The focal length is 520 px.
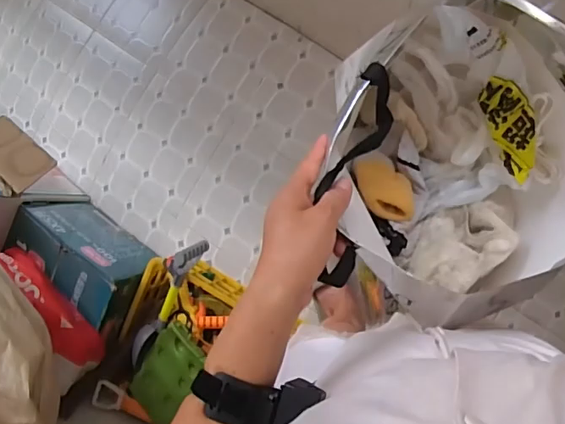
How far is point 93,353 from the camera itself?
110.1cm

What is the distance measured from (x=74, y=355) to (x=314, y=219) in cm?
79.9

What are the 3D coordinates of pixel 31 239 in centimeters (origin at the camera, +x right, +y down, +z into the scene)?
(-62.4, 3.9, 116.0)

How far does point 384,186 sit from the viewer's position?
0.638 m

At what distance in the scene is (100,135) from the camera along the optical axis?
1519mm

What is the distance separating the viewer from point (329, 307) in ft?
4.253

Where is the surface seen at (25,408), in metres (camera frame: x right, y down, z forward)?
(-0.409, 0.253, 0.671)

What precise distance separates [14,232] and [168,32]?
0.710 meters

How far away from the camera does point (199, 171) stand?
57.11 inches

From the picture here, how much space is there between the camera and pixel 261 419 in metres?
0.381

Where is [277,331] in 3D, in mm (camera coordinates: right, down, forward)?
(-5, 88, 391)

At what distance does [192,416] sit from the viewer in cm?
37.2

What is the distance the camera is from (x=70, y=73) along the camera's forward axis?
1.553 m

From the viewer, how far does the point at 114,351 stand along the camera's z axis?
49.12 inches
